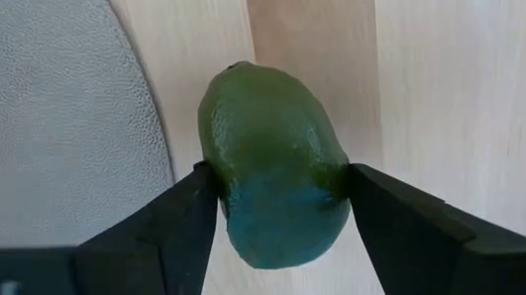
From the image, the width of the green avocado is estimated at 40 millimeters.
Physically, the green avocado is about 68 millimeters in length.
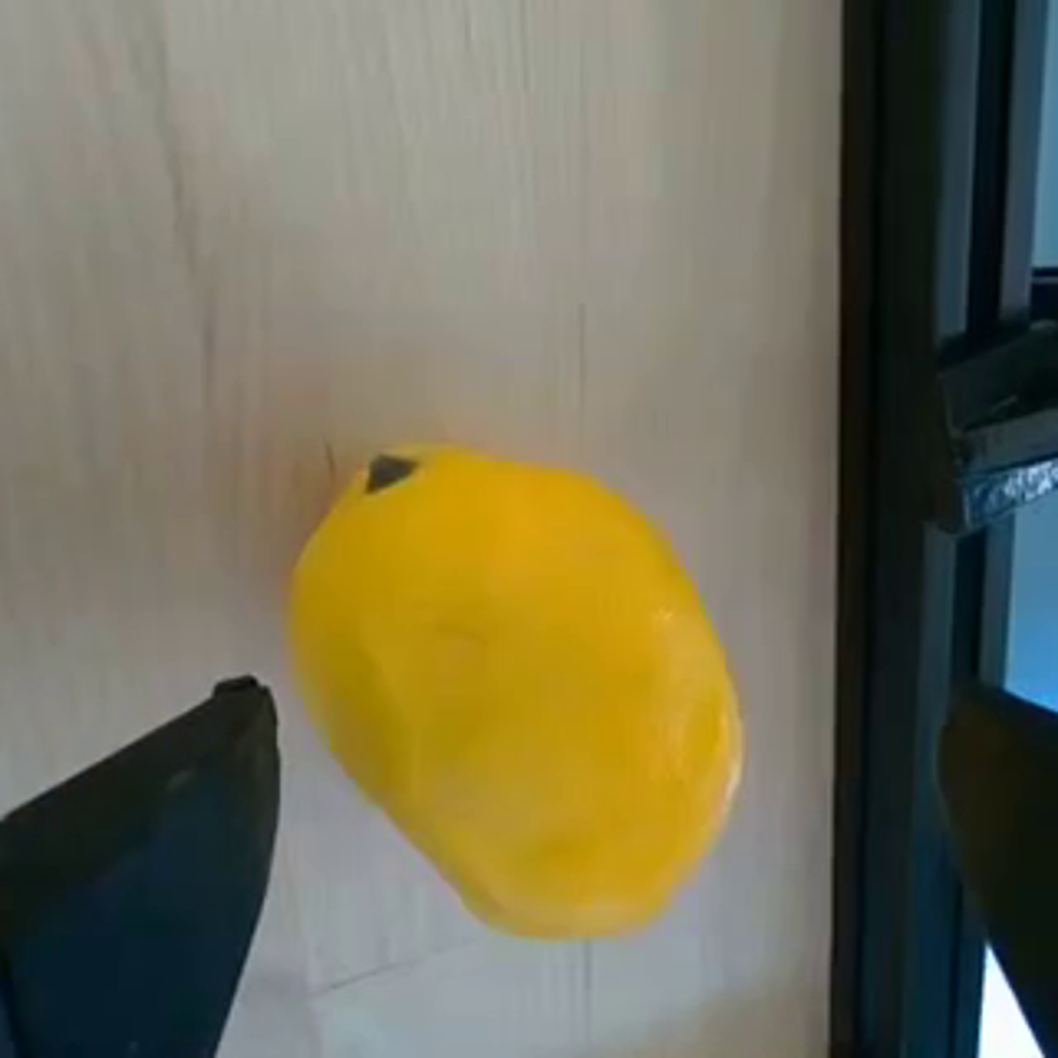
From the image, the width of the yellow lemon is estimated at 58 millimeters.
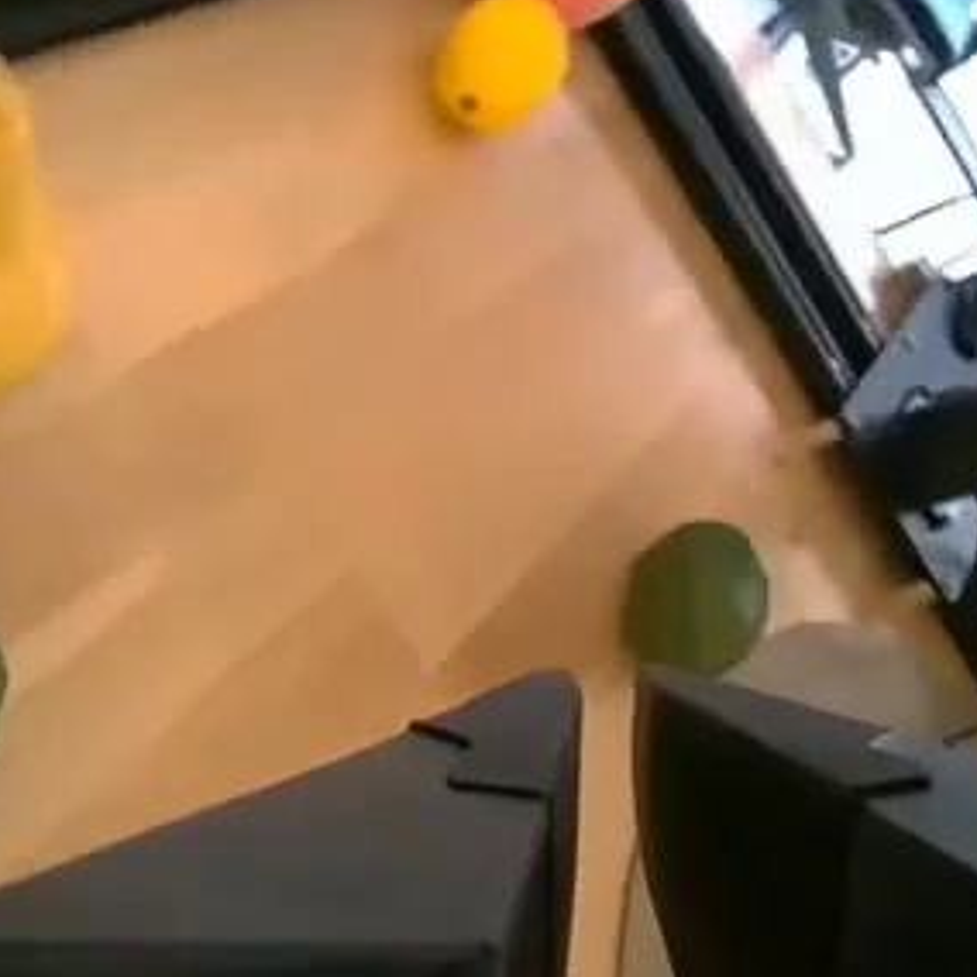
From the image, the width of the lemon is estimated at 62 millimeters.
